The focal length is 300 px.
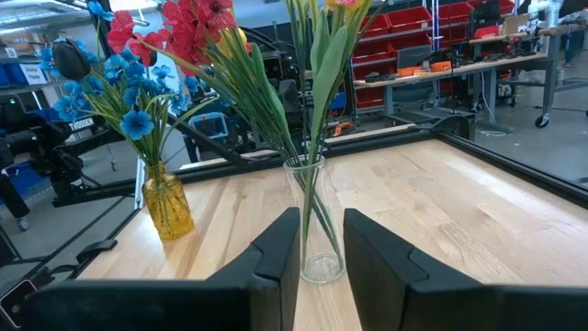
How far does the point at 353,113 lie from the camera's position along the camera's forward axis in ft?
13.77

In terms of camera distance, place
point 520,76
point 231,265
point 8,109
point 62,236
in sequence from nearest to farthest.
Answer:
point 231,265
point 8,109
point 62,236
point 520,76

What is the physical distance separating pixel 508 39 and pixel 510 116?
32.98 inches

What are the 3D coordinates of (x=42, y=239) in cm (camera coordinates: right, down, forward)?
(-214.9, 61.4, 249.5)

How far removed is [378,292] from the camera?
2.88 inches

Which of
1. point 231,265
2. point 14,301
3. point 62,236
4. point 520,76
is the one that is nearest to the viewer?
point 231,265

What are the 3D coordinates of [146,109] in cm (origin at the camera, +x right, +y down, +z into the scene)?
(-19.7, -7.5, 39.0)

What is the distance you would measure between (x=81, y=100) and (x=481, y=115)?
393.6 cm

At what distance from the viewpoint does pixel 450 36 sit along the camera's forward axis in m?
3.60

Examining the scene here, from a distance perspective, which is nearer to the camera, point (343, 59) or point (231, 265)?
point (231, 265)

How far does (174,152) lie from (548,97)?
4.58 m

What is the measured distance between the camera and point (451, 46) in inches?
136.58

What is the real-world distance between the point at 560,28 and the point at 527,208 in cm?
322.8

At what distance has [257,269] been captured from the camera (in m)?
0.06

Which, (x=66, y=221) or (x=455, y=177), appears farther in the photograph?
(x=66, y=221)

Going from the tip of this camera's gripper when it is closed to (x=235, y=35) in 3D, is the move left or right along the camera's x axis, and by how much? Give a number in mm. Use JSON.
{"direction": "left", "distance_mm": 63}

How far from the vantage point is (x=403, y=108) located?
137.79 inches

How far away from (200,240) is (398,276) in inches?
18.34

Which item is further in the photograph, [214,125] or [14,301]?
[214,125]

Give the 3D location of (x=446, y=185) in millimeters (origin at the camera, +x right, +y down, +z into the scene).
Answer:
(262, 32, 515)

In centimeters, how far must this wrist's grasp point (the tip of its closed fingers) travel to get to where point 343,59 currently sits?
18.9

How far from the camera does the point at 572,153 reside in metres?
2.28

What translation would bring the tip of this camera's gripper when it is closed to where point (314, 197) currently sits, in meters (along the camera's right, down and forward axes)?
(0.009, 0.014, 0.211)

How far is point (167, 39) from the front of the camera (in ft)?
0.88

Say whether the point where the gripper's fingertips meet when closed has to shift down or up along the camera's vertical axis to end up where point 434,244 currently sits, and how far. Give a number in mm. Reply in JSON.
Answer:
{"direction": "down", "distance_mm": 79}

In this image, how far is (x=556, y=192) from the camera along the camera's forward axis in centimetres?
42.9

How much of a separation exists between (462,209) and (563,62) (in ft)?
11.43
